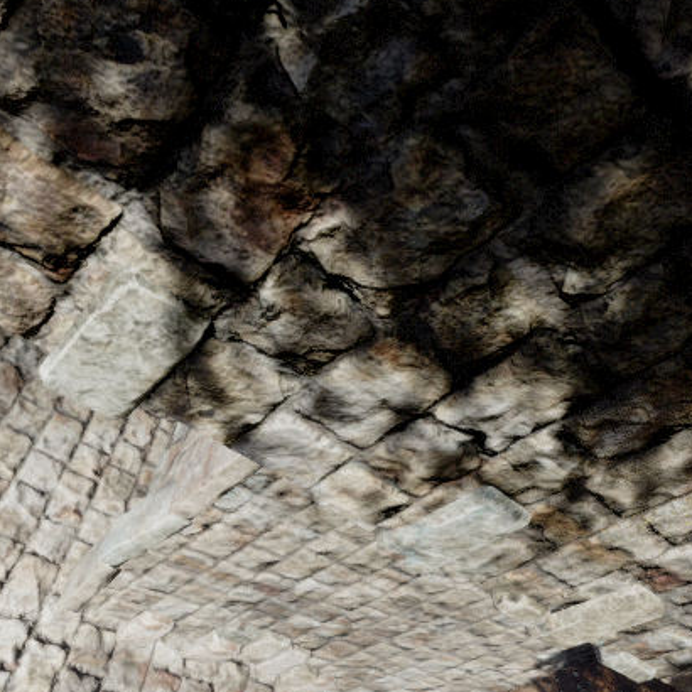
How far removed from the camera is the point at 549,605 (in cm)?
308

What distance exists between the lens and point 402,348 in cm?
187

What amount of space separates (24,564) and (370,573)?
4.05m

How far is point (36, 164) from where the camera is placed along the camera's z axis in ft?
4.89

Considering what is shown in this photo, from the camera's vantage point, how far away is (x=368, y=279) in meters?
1.70

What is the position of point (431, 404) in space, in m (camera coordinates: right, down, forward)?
(0.33, 0.22, 2.05)

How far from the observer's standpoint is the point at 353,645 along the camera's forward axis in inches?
259

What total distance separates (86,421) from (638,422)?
7543 millimetres

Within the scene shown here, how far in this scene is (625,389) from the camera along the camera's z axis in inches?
77.7

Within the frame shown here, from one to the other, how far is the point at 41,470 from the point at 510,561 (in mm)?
6374

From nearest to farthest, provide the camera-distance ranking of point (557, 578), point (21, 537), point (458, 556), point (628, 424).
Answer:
point (628, 424) < point (458, 556) < point (557, 578) < point (21, 537)

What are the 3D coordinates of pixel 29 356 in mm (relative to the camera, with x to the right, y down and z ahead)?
(-4442, 161, 7724)

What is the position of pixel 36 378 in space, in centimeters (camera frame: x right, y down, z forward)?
(-429, 46, 762)

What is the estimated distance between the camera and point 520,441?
2.17 m

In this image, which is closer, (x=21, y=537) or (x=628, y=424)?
(x=628, y=424)

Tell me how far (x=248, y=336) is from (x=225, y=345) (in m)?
0.09

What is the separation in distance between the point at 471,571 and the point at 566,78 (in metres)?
2.41

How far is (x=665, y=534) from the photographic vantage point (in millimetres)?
2590

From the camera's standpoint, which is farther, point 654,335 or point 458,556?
point 458,556

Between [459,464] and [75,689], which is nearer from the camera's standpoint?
[459,464]

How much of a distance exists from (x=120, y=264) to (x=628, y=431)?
1.96 m

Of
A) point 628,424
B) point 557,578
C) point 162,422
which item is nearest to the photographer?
point 628,424

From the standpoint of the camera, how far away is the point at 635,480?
2322 mm
